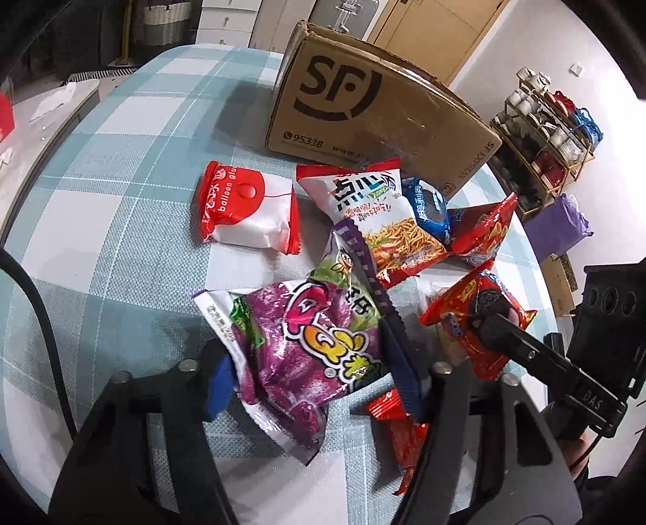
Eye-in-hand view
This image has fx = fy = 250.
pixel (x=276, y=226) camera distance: 17.8 centimeters
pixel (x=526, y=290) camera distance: 30.2 centimeters
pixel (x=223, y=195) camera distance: 16.9 centimeters
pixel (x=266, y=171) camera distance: 22.2 centimeters
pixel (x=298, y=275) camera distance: 18.3 centimeters
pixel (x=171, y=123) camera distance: 21.2 centimeters
